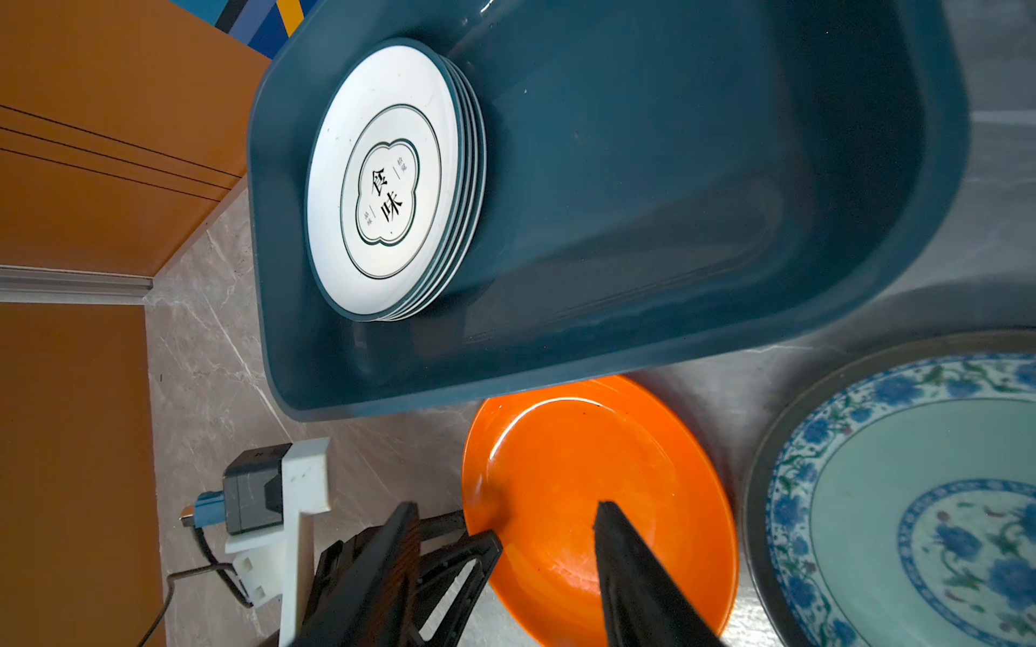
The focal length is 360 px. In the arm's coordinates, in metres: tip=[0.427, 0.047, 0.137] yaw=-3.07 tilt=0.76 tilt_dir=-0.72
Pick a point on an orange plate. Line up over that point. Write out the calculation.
Orange plate: pixel (573, 446)
Going straight down, the gripper lands at: (622, 426)
Offset right in the picture ≈ -0.029 m
Offset up in the picture ≈ -0.016 m
Picture right, in the arm's axes = (cos(yaw), sin(yaw)) = (cos(-3.07), sin(-3.07)) = (-0.997, -0.072)
Picture up, in the arm's axes = (-sin(yaw), cos(yaw)) = (0.072, -0.997)
Move = offset right × picture right + offset up × picture up = -0.029 × (-0.997, -0.072) + (-0.016) × (0.072, -0.997) = (0.028, 0.018) m
Target = tip + move = (0.427, 0.047) + (0.028, 0.018) = (0.455, 0.065) m
Distance to move = √(0.028² + 0.018²) = 0.033 m
Lined up already (within 0.02 m)? 0.033 ≥ 0.02, so no
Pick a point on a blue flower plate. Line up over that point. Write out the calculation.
Blue flower plate: pixel (890, 508)
Going straight down, the gripper lands at: (622, 426)
Offset right in the picture ≈ 0.100 m
Offset up in the picture ≈ -0.020 m
Picture right, in the arm's axes = (cos(yaw), sin(yaw)) = (cos(-3.07), sin(-3.07)) = (-0.997, -0.072)
Picture up, in the arm's axes = (-sin(yaw), cos(yaw)) = (0.072, -0.997)
Move = offset right × picture right + offset up × picture up = 0.100 × (-0.997, -0.072) + (-0.020) × (0.072, -0.997) = (-0.101, 0.013) m
Target = tip + move = (0.427, 0.047) + (-0.101, 0.013) = (0.326, 0.060) m
Distance to move = √((-0.101)² + 0.013²) = 0.102 m
Lined up already (within 0.02 m)? 0.102 ≥ 0.02, so no
